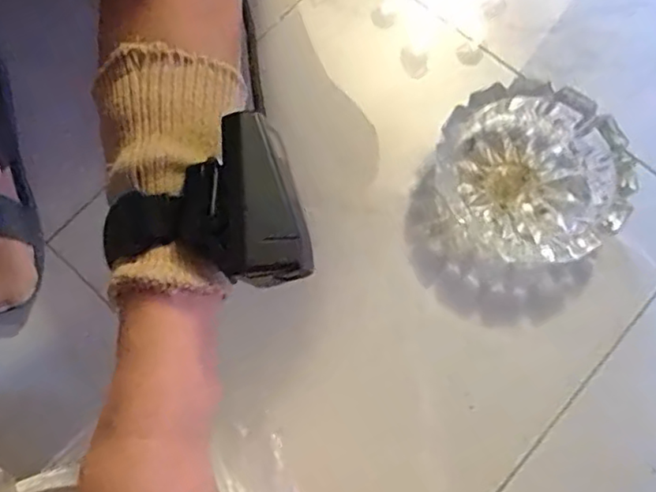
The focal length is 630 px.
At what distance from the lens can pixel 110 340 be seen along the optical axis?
50.0 cm

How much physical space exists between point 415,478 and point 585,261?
0.222 m

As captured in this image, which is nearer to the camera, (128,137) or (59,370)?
(128,137)

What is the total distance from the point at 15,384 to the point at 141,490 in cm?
30.7

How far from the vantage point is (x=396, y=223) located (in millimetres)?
555

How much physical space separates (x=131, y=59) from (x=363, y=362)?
33.0 cm

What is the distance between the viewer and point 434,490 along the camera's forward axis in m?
0.496

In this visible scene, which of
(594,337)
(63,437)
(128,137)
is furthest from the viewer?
(594,337)

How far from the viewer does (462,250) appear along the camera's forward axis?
54.0 centimetres

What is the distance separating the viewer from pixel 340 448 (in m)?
0.497

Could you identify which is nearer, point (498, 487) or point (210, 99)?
point (210, 99)

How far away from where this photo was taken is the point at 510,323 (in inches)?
20.91

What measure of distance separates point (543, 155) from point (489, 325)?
0.531 ft

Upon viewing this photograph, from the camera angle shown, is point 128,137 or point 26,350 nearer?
point 128,137

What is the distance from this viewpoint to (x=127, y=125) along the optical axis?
0.867 ft

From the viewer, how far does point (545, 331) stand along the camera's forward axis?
530 mm

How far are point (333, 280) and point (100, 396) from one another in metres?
0.216

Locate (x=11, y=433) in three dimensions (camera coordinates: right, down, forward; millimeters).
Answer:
(-254, 151, 471)

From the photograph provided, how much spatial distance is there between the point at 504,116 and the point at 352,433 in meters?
0.298

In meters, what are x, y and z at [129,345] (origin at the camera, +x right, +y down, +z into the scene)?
(-0.083, 0.042, 0.252)

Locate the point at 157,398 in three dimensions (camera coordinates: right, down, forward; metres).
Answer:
(-0.069, 0.062, 0.246)

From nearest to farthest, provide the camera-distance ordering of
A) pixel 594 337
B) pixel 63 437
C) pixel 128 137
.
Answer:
pixel 128 137, pixel 63 437, pixel 594 337

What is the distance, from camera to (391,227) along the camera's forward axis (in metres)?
0.552
